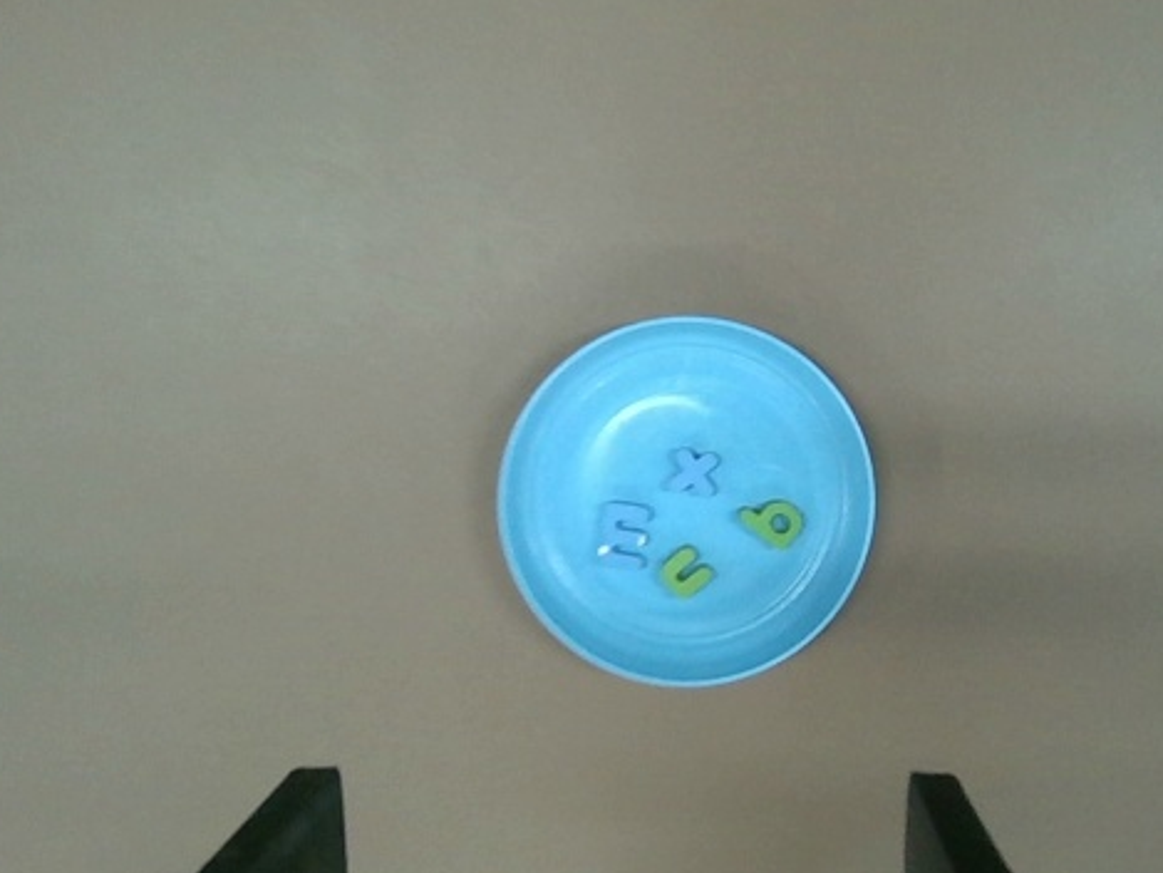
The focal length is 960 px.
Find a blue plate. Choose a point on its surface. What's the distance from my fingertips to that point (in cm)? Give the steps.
Where the fingertips would meet: pixel (624, 828), depth ≈ 16.4 cm
Blue plate: pixel (601, 420), depth ≈ 52.7 cm
Ahead = object depth − fingertip depth = 52.7 − 16.4 = 36.3 cm
Right of the fingertips ≈ -3.5 cm
Down from the fingertips ≈ -8.6 cm
Straight-line distance = √(ahead² + right² + down²) = √(36.3² + (-3.5)² + (-8.6)²) = 37.5 cm
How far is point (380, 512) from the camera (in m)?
0.535
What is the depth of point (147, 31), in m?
0.498
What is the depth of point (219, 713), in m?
0.550
